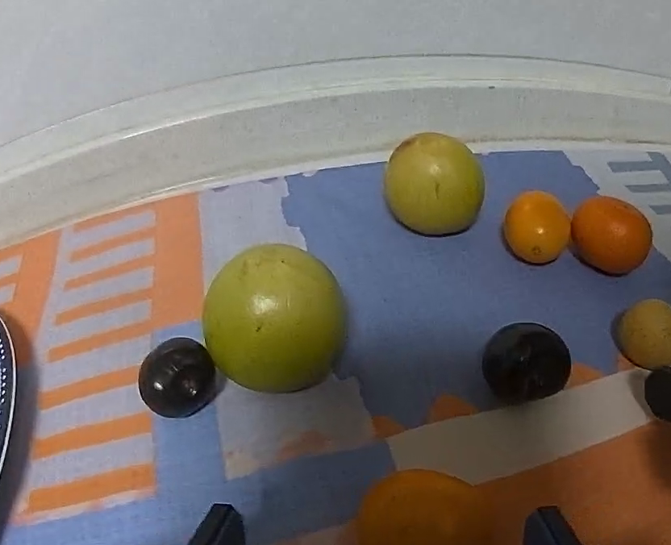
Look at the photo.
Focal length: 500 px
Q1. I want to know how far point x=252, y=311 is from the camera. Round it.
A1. 15 centimeters

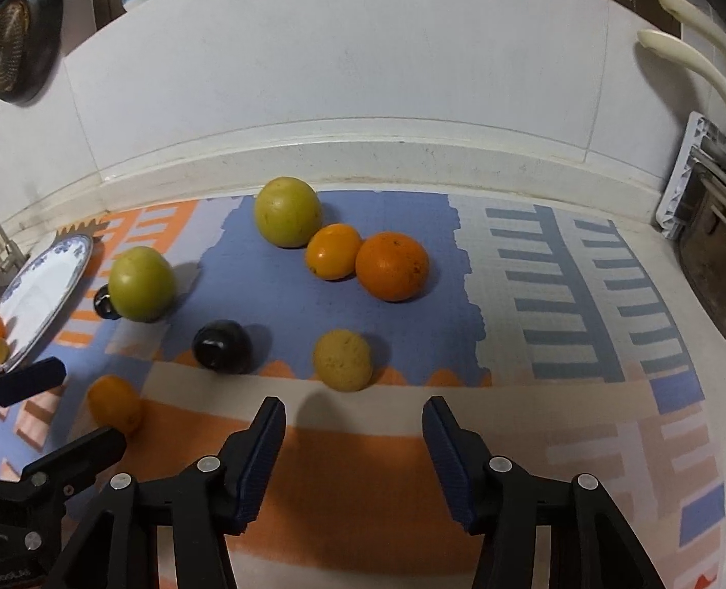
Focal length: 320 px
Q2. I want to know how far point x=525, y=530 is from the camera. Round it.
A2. 5 centimeters

